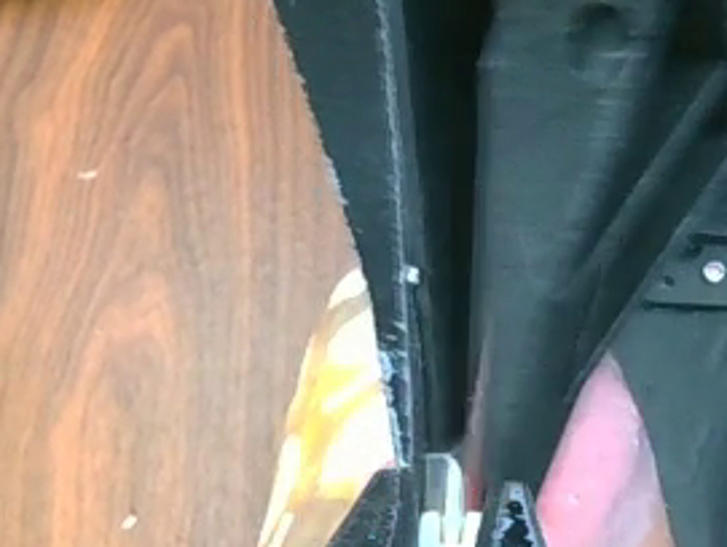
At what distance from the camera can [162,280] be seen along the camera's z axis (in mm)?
490

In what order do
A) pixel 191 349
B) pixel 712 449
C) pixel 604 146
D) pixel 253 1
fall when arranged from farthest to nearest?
pixel 253 1 → pixel 191 349 → pixel 712 449 → pixel 604 146

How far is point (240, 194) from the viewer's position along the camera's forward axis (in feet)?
1.65

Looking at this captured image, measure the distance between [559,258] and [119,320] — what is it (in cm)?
37.6

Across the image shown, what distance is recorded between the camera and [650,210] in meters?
0.15

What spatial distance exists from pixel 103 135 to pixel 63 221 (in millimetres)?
46

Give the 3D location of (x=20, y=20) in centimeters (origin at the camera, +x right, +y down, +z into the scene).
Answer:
(-16.7, -12.4, 54.7)

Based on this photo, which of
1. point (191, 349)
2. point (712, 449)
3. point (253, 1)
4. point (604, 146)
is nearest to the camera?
point (604, 146)

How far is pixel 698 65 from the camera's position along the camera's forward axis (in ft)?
0.47

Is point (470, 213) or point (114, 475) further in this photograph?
point (114, 475)

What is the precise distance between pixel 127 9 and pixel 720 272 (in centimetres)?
31.6

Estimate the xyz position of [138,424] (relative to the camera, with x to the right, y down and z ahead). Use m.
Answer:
(-0.096, 0.066, 0.467)

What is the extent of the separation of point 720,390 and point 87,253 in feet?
0.96

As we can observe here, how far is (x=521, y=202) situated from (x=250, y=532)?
341mm

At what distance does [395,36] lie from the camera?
0.417 feet

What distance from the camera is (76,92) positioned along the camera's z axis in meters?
0.53

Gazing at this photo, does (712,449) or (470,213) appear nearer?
(470,213)

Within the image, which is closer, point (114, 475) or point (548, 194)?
point (548, 194)

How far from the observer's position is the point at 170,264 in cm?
49.2

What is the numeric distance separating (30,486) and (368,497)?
36.2 cm

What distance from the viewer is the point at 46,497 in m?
0.46

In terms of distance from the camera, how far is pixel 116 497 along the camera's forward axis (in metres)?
0.46

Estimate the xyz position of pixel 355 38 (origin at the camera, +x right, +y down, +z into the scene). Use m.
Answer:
(-0.001, -0.028, 0.130)
